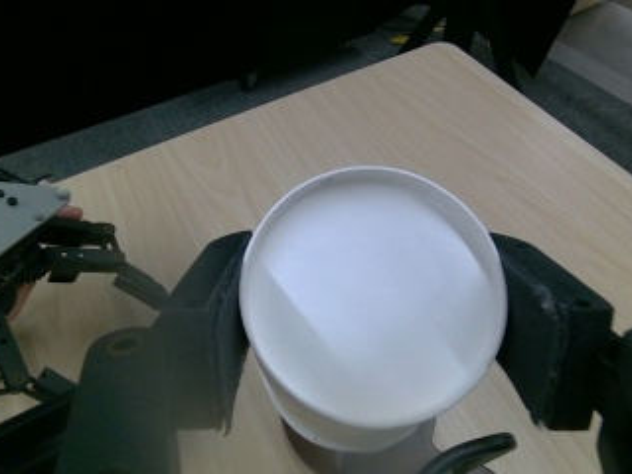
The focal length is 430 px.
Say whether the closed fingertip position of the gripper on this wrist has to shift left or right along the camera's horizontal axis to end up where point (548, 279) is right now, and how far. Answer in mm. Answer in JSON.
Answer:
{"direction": "right", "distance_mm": 31}

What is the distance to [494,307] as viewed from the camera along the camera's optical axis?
82 millimetres

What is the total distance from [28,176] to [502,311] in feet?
5.266

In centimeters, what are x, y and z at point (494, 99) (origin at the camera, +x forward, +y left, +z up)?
(48.6, -20.6, 15.8)

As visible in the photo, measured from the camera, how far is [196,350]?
0.230 feet

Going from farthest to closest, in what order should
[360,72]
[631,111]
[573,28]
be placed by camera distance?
[573,28] > [631,111] > [360,72]

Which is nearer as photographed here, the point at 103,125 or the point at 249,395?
the point at 249,395

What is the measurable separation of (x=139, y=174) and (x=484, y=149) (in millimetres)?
362

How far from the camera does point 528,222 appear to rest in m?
0.385

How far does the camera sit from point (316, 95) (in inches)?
20.08

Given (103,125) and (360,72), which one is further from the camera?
(103,125)

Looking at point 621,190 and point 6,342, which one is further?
point 621,190

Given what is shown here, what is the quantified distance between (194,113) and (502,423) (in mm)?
1399

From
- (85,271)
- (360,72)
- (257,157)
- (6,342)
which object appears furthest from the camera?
(360,72)

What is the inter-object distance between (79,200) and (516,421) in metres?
0.435

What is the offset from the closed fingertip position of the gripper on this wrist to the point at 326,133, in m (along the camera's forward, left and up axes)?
(0.359, -0.001, 0.120)

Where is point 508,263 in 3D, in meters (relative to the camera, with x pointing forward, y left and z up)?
(0.085, -0.039, -0.005)

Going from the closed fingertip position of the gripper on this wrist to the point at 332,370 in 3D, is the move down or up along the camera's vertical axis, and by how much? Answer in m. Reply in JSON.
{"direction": "down", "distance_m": 0.018}

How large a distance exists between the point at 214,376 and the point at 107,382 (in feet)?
0.056

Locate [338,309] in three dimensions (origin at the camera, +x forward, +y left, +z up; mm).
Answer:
(82, -4, -14)

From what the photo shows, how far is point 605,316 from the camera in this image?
6.8cm

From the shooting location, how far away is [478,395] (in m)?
0.305

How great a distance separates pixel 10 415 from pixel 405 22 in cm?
176.0

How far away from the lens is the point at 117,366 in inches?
2.43

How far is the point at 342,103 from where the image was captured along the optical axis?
0.499 metres

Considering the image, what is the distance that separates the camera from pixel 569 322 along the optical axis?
0.224 ft

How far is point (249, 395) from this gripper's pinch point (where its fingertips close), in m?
0.237
